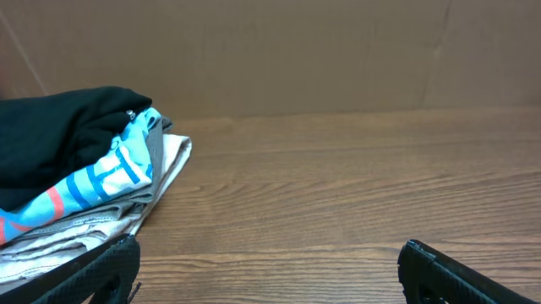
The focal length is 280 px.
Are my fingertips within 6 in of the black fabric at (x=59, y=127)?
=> No.
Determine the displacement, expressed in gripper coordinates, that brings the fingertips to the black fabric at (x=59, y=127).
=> Left by 9.7 in, down by 1.6 in, forward by 8.9 in.
